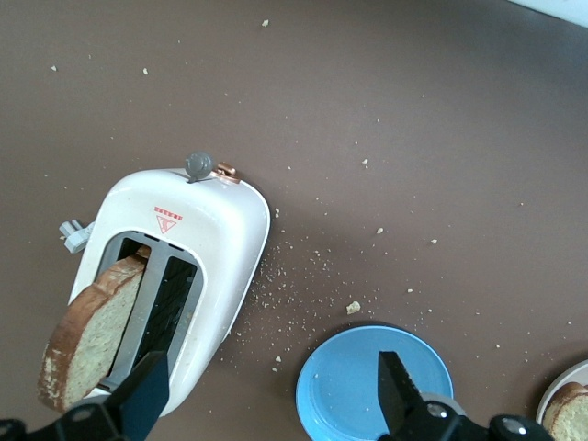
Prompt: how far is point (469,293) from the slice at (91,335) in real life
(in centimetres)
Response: 41.5 cm

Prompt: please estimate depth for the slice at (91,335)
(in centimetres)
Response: 25.2 cm

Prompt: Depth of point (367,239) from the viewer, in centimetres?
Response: 44.4 cm

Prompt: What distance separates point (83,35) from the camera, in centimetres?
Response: 42.4 cm

